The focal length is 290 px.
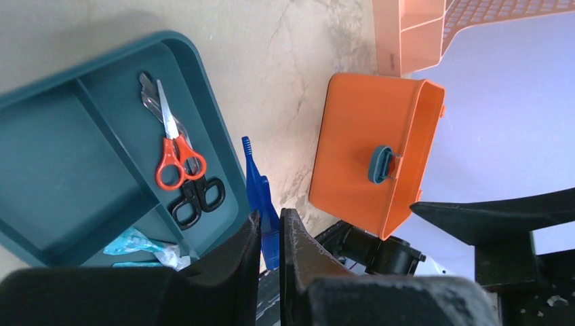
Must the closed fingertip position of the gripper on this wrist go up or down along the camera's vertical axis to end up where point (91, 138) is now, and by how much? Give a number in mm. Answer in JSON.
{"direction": "up", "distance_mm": 44}

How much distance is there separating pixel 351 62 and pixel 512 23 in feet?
1.333

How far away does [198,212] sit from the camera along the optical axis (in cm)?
28.0

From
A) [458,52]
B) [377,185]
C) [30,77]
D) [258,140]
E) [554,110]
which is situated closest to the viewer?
[30,77]

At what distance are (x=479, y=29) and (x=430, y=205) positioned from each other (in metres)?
0.572

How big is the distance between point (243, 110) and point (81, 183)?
15.5cm

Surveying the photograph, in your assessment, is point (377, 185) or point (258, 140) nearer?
point (258, 140)

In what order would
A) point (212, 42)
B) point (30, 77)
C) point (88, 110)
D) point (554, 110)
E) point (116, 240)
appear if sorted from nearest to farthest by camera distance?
point (30, 77)
point (88, 110)
point (116, 240)
point (212, 42)
point (554, 110)

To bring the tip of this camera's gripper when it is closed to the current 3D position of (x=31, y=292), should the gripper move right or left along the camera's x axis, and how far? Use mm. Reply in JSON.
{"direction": "left", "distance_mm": 21}

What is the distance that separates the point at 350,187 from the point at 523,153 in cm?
47.1

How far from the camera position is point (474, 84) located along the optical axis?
0.649m

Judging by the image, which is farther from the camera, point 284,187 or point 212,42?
point 284,187

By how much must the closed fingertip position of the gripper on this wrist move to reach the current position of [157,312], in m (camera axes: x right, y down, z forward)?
(-0.009, -0.007, -0.113)

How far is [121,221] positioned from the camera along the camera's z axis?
21.5 centimetres

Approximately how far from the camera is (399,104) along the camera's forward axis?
351 mm

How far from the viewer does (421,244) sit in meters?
0.805

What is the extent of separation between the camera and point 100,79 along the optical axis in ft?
0.620

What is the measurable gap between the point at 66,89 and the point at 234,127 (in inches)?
5.69

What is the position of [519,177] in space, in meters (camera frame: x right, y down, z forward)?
(0.499, 0.026, 0.631)

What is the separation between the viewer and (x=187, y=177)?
258mm

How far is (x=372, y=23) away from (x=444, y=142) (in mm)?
387

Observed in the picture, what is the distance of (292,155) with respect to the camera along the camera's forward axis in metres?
0.392

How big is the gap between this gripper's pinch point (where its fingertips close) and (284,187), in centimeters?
24.9

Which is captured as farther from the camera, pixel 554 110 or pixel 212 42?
pixel 554 110

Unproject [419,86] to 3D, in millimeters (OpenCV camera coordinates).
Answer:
(148, -92, 337)

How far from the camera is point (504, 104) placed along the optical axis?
0.622 meters

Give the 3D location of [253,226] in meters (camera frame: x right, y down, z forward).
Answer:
(-0.015, 0.024, 0.117)
